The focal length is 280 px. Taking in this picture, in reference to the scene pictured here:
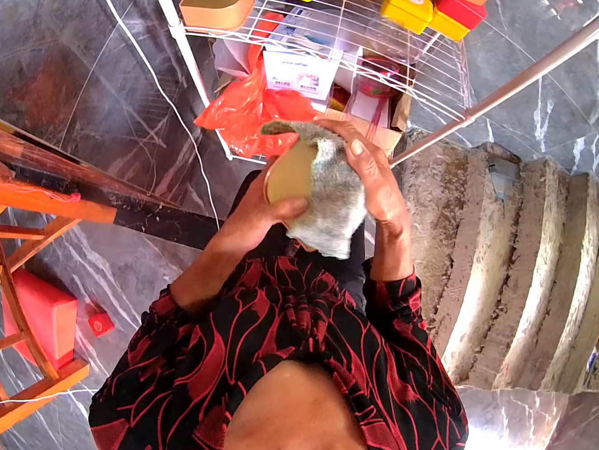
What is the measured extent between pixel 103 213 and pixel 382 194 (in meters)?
1.133

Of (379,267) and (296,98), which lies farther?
(296,98)

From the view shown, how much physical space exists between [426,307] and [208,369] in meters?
1.221

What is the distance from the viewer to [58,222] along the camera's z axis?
0.840m

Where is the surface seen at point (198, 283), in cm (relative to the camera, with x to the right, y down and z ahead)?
(-13.1, 7.8, 34.0)

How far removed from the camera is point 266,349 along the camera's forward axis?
9.74 inches

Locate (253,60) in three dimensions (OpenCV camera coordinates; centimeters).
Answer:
(-7.8, -31.2, 45.6)

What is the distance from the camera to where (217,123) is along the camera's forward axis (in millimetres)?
489

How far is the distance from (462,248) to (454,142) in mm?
547

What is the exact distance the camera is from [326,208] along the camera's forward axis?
26.9 centimetres

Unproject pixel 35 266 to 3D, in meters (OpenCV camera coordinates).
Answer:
(-1.397, 0.242, 0.968)

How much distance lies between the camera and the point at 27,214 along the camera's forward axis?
3.123 ft

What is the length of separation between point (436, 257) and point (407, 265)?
984mm

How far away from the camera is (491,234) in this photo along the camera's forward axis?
1046 millimetres

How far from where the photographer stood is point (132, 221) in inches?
42.90

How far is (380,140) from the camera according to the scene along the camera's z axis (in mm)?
546

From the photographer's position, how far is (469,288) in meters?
1.051

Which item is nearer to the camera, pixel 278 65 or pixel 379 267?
pixel 379 267

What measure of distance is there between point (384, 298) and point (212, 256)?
244 mm

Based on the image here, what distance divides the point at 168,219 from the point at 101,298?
592mm
